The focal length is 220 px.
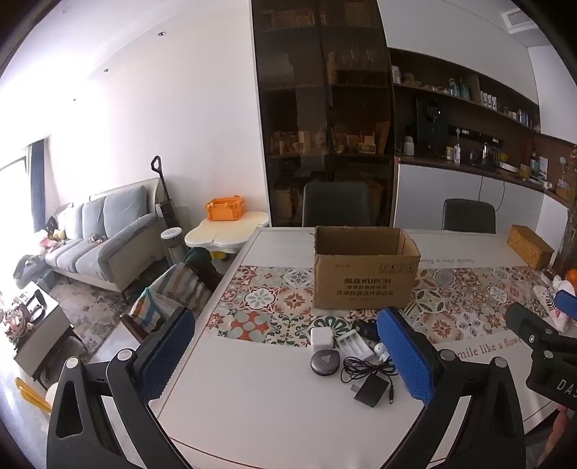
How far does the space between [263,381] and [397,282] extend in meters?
0.345

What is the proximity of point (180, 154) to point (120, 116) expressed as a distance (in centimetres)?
105.4

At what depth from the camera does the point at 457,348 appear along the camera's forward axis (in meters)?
0.342

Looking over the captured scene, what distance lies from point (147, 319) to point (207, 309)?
6.49 inches

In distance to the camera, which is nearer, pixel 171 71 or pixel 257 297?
pixel 257 297

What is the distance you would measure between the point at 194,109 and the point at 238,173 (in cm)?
75.1

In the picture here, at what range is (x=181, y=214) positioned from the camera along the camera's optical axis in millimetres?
2082

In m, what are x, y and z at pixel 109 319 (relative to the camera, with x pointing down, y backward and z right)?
(0.649, -1.416, -1.556)

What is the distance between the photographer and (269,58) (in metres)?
1.034

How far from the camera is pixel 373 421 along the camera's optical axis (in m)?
0.261

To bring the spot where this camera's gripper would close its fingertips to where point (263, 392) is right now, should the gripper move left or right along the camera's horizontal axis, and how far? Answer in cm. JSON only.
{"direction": "left", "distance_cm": 4.2}

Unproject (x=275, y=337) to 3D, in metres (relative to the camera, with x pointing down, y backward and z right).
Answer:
(0.201, -0.455, -0.023)

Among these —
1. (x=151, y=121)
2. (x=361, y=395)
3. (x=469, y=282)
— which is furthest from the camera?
(x=151, y=121)

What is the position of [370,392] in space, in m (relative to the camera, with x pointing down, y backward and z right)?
(0.244, -0.291, 0.140)

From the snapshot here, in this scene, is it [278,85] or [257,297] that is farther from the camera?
[278,85]

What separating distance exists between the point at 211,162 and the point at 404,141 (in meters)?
1.582

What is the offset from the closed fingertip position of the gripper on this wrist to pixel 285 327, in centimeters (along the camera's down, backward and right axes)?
(15.0, -35.0, -0.1)

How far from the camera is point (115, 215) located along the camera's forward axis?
188.2cm

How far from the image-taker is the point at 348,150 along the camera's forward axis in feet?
4.366

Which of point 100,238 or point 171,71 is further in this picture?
point 100,238

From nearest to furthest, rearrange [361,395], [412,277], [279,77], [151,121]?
1. [361,395]
2. [412,277]
3. [279,77]
4. [151,121]

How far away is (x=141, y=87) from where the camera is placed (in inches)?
58.27

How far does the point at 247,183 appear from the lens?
1.834 metres

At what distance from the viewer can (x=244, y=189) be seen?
6.118 ft

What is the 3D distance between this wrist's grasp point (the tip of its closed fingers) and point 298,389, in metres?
0.309

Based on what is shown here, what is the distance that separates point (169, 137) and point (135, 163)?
0.578m

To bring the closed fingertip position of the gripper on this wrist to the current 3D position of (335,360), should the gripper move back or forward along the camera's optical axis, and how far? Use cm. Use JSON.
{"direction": "forward", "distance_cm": 23.2}
